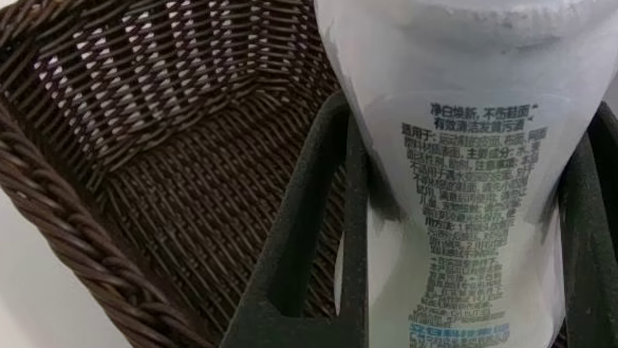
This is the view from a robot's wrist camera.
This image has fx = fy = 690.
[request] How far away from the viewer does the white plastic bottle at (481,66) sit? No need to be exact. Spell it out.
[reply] eleven centimetres
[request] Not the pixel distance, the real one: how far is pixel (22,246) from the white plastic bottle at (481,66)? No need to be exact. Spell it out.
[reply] thirty centimetres
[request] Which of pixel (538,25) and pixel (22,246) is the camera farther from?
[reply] pixel (22,246)
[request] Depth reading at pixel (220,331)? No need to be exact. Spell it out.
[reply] thirty-one centimetres
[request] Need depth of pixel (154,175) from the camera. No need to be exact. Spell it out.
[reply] thirty-six centimetres
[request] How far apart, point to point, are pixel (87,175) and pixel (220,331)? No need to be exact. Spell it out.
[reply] ten centimetres
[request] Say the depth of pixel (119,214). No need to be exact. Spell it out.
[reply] thirty-five centimetres
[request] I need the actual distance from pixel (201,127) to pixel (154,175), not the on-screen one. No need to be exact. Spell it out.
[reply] four centimetres
